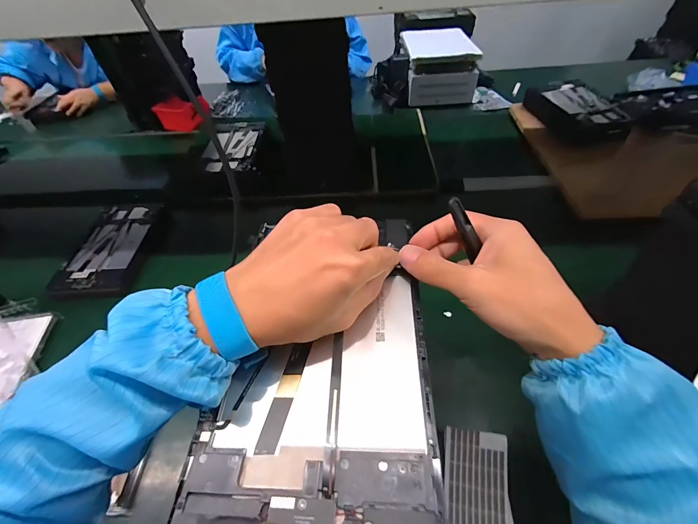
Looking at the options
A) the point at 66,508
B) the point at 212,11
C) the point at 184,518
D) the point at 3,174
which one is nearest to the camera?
the point at 184,518

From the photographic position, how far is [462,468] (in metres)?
0.37

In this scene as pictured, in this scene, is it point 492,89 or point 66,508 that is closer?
point 66,508

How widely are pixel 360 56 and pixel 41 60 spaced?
1.21 metres

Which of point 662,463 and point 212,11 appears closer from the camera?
point 662,463

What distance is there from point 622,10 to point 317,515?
2251 mm

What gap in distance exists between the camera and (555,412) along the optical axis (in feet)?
0.63

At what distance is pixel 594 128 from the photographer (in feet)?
2.52

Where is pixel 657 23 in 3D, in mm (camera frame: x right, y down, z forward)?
(1515, -1168, 1512)

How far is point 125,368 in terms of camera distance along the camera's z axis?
15.3 cm

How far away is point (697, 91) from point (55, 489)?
148.1cm

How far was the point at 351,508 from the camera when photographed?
0.533 feet

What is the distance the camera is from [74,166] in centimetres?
119.1

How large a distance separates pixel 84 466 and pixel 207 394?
88 millimetres

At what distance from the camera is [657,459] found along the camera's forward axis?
0.17m

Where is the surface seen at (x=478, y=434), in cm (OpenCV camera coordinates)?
(15.8, 21.1, 37.6)

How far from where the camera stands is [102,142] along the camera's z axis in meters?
1.22

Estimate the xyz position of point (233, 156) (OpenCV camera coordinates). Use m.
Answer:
(-0.300, -0.275, 0.804)

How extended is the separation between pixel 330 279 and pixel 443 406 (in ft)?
1.36

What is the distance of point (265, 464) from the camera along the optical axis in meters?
0.18

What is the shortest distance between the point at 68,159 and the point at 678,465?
65.25 inches

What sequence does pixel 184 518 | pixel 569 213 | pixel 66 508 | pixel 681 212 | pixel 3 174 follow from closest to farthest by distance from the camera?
pixel 184 518, pixel 66 508, pixel 681 212, pixel 569 213, pixel 3 174
